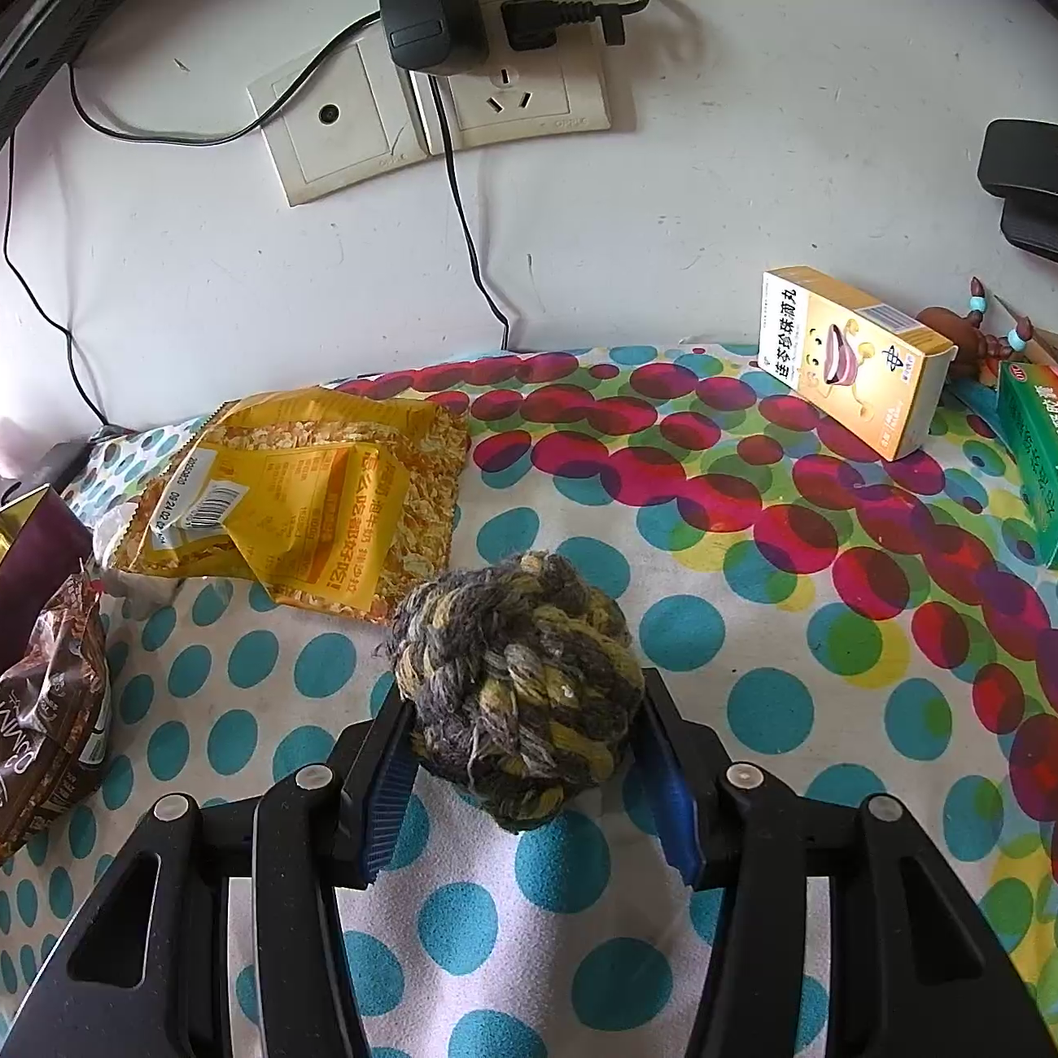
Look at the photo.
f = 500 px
**Question:** Dragging the mouse pointer from the mottled ball to the yellow packet @ (317,494) in this image, which way would it move, right or left? Answer in JSON.
**Answer:** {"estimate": "left"}

**Question:** If the camera turned toward the yellow box @ (846,351) and badly overshot, from which edge of the view would the yellow box @ (846,351) leave, left or right? Answer in JSON.
**Answer:** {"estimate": "left"}

**Question:** If the robot collected items in top-down order as shown in the photo, which of the yellow packet @ (317,494) or the mottled ball would be collected earlier? Answer in JSON.
**Answer:** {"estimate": "the yellow packet"}

**Question:** Would denying that the yellow packet @ (317,494) is to the left of the mottled ball be a mistake? Answer in JSON.
**Answer:** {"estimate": "yes"}

**Question:** Would nudging the camera leftward bring the yellow box @ (846,351) closer to the middle of the view? Answer in JSON.
**Answer:** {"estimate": "no"}

